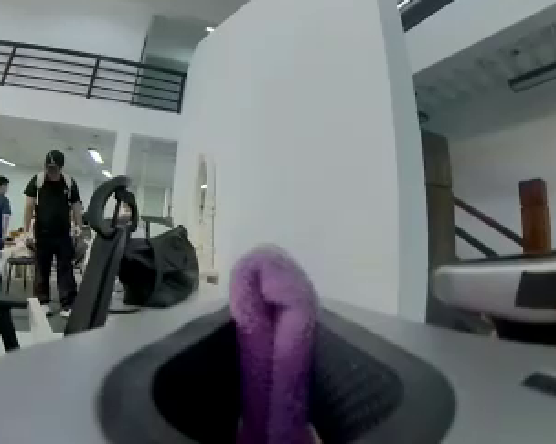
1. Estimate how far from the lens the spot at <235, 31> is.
The spot at <235, 31> is at a depth of 5.6 feet.
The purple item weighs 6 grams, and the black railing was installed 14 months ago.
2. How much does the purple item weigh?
The purple item weighs 6 grams.
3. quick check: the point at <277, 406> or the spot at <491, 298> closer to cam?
Between the point at <277, 406> and the spot at <491, 298>, the lens is nearest to the point at <277, 406>.
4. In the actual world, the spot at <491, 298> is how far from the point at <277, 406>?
The distance separating the spot at <491, 298> and the point at <277, 406> is roughly 0.4 feet.
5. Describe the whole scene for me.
A soft-looking purple item is close to the camera, in front of a dark part of the gripper. Behind it stand a tall white panel and a bright indoor space with a black railing on an upper level. On the left, a person in black clothes and a dark cap is standing, and part of another person is visible at the edge.
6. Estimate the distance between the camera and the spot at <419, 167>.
Judging by eye, the spot at <419, 167> is 1.9 feet from the camera.
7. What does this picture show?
It shows a close view of a fuzzy purple item held at the gripper, with a large white panel and a room with people behind it.
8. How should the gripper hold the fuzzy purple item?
Pinch it gently but firmly, since it looks soft and may squash or slip.
